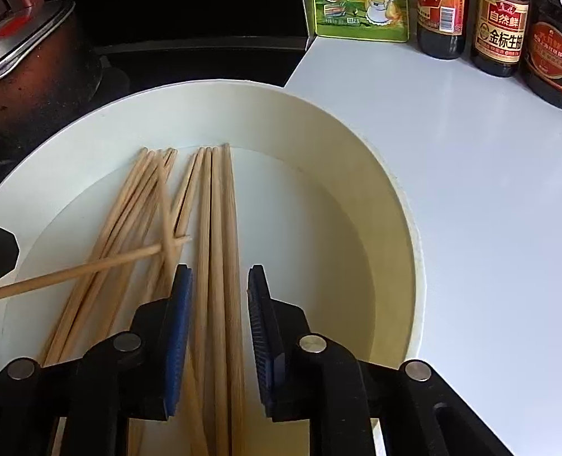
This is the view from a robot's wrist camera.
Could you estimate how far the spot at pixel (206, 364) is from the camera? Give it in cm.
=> I'd estimate 17.2 cm.
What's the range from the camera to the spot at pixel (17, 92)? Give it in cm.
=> The depth is 20.9 cm.
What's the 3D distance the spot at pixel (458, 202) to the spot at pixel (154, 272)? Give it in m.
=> Best guess: 0.225 m.
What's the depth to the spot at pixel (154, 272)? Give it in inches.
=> 8.1 in, roughly.
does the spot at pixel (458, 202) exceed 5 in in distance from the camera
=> yes
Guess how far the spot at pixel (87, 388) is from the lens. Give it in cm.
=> 5.9 cm, roughly.
